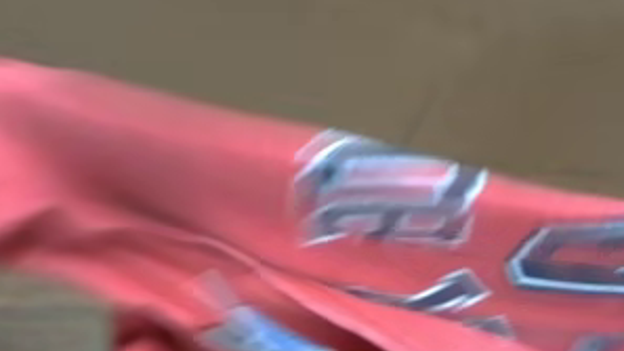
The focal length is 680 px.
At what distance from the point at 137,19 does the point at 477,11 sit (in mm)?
260

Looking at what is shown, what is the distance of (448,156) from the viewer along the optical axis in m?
0.657

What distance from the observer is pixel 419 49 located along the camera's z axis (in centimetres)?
55.4

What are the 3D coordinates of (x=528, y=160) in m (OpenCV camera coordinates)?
(0.213, -0.014, 0.694)

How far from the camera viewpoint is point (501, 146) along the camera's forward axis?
0.666 meters

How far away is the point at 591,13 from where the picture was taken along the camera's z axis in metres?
0.577

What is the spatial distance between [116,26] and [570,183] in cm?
48.2

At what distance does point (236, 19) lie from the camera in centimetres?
49.0

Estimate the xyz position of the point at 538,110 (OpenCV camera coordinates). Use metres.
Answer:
(0.206, -0.059, 0.644)

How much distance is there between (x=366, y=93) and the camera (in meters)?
0.572

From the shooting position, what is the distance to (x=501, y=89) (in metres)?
0.611

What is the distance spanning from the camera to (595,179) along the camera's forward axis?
736 mm

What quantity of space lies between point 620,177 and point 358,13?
15.80 inches

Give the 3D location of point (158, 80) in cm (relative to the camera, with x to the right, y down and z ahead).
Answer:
(-11.6, -7.1, 50.9)

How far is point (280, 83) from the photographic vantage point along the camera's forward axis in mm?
541
